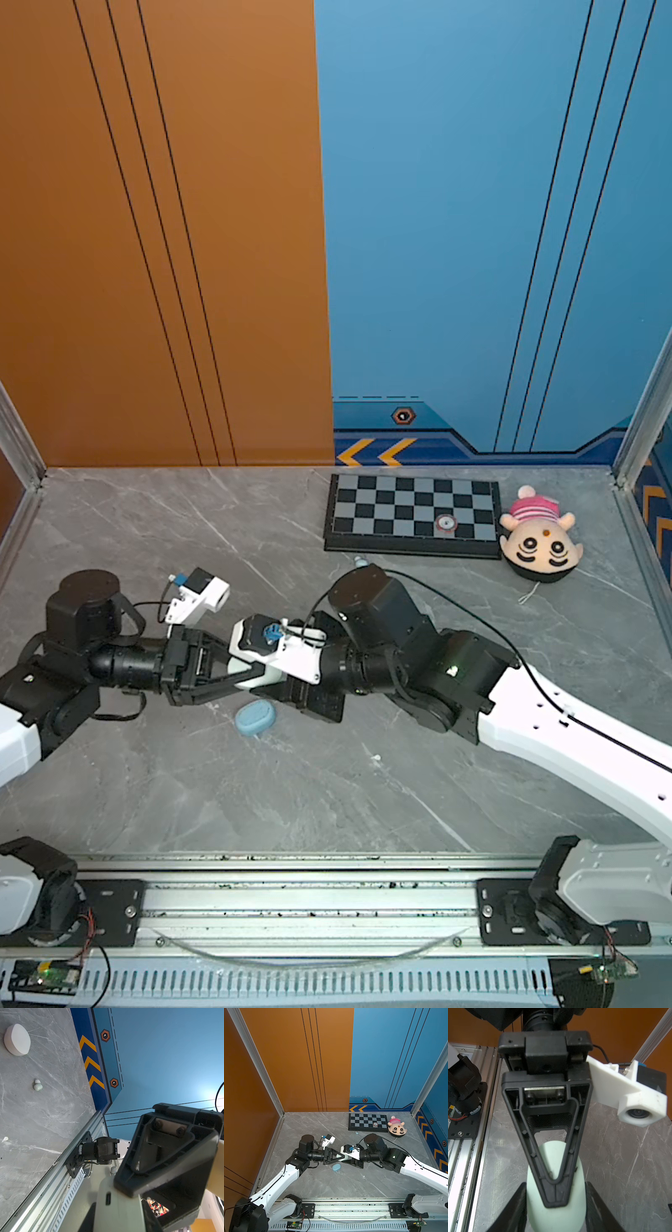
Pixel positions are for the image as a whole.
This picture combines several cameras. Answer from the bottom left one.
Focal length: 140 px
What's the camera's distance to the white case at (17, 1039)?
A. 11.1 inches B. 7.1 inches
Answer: A
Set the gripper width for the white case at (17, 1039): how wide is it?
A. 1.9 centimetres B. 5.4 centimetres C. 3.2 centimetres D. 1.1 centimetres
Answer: B
